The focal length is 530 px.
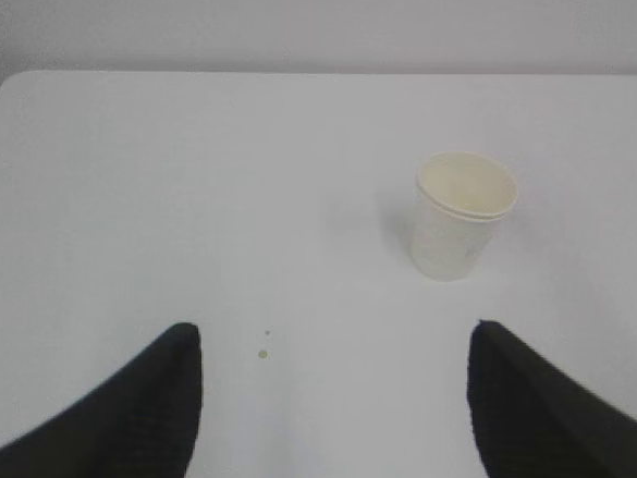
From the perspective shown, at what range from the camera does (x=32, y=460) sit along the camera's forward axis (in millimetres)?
71

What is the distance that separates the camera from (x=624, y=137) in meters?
0.583

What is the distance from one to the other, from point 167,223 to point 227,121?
156 mm

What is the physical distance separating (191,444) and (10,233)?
416 millimetres

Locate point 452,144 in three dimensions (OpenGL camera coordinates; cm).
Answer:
(14.2, 10.1, -56.4)

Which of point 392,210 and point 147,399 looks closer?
point 147,399

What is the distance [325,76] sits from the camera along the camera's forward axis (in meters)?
0.640

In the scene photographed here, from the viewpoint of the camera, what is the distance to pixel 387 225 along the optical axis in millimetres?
480

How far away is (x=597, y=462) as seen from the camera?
0.069 meters

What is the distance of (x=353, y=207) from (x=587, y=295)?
0.684 feet

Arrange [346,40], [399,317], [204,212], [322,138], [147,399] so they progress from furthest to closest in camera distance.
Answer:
[346,40] > [322,138] > [204,212] > [399,317] > [147,399]

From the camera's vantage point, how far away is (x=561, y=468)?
3.11 inches

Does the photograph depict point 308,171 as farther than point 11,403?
Yes

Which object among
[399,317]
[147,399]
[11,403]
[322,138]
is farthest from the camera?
[322,138]

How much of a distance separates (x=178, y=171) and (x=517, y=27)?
0.436 meters

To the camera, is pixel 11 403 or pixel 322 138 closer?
pixel 11 403

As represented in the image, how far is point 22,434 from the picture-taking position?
0.346 meters

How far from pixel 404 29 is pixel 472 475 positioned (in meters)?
0.493

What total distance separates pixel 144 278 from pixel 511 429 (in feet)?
1.231

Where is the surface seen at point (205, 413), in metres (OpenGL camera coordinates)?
(-0.074, -0.114, -0.359)

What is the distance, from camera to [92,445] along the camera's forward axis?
7.4 centimetres

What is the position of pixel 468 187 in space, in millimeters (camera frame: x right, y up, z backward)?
(121, 41, -431)

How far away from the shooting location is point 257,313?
413 mm
